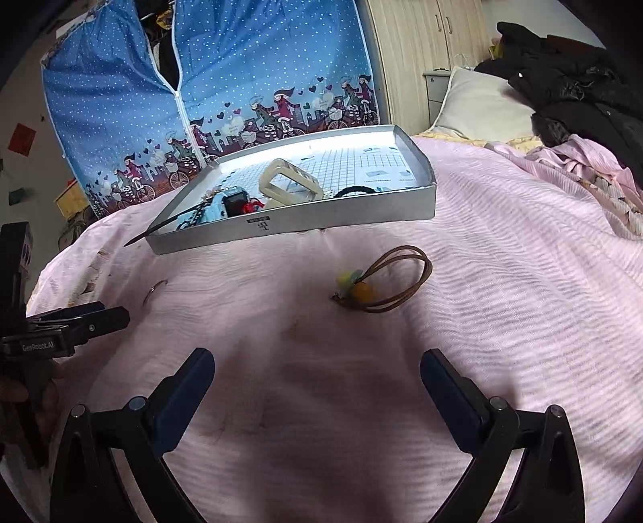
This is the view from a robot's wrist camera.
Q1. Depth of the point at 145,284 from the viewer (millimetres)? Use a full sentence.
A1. The estimated depth of the point at 145,284 from the camera is 248 millimeters.

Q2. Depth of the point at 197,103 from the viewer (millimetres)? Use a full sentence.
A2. The estimated depth of the point at 197,103 from the camera is 701 millimeters.

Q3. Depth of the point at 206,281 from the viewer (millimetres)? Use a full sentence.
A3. The estimated depth of the point at 206,281 from the camera is 220 millimeters.

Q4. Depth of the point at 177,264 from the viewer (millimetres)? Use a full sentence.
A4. The estimated depth of the point at 177,264 from the camera is 254 millimeters.

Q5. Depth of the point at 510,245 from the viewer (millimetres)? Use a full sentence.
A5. The estimated depth of the point at 510,245 from the camera is 147 millimeters.

